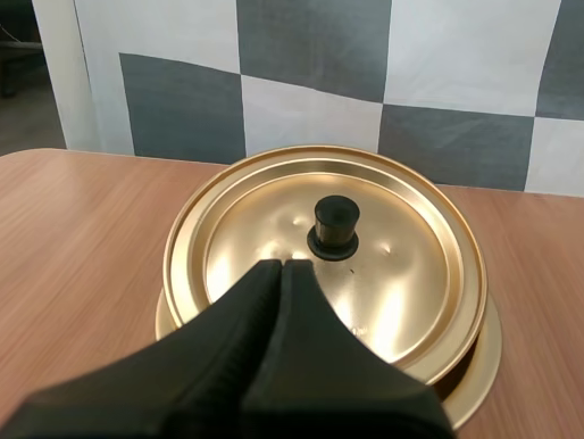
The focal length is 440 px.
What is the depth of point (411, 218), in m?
0.27
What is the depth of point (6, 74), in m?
2.64
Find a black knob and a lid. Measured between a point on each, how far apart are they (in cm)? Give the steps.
Black knob: at (331, 239), depth ≈ 22.2 cm
Lid: at (391, 248), depth ≈ 24.1 cm
Gap in the image plane ≈ 3.4 cm
Depth gap = 24.1 − 22.2 = 1.9 cm
Straight-line distance = √(gap in the image plane² + depth gap²) = √(3.4² + 1.9²) = 3.9 cm
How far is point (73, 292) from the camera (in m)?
0.30
